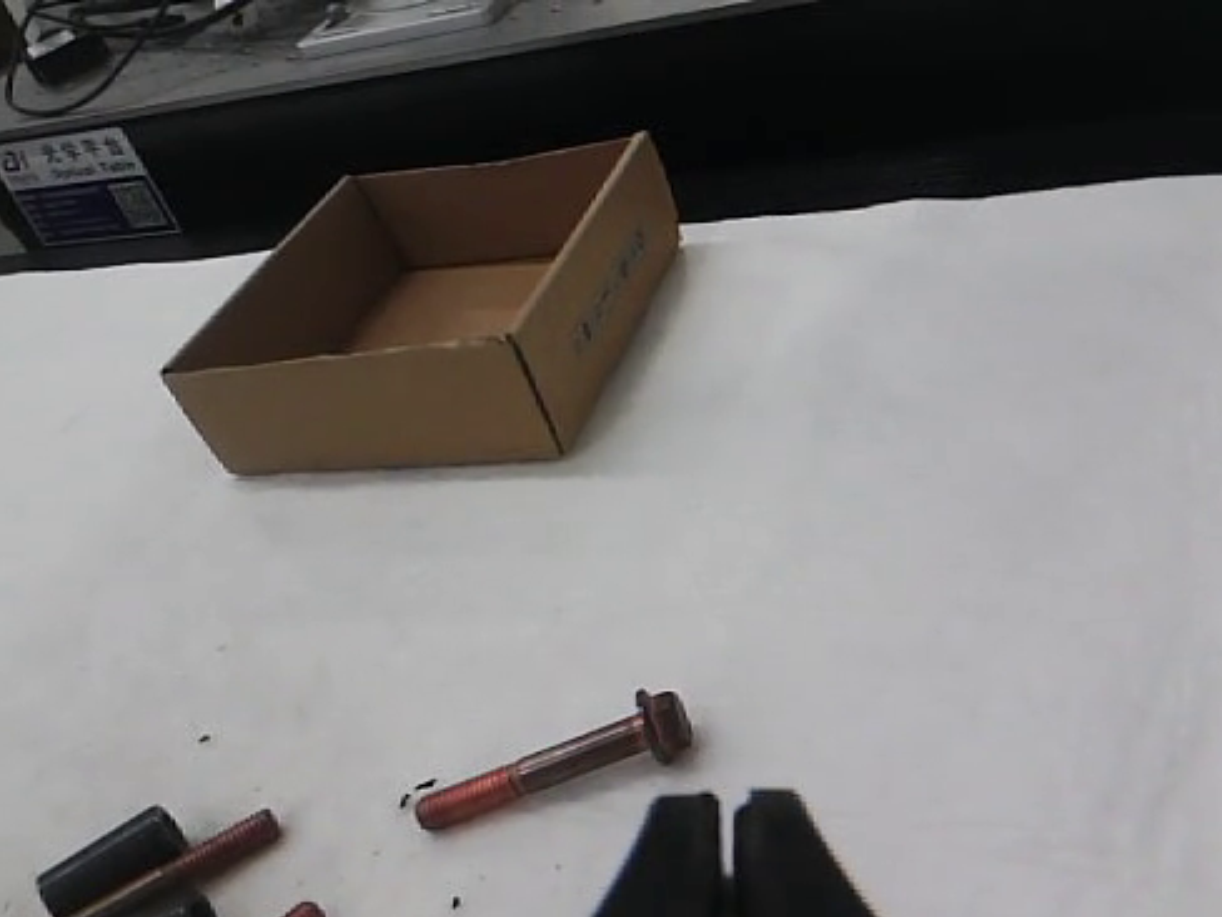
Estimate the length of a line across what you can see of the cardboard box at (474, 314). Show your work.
Actual size ≈ 18.4 cm
Edge pixels: (173, 358), (654, 288)
Size in the image = sqrt((654 - 173)^2 + (358 - 288)^2) = 486 px
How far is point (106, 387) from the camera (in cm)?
57.5
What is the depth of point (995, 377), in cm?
40.7
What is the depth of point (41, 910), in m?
0.335
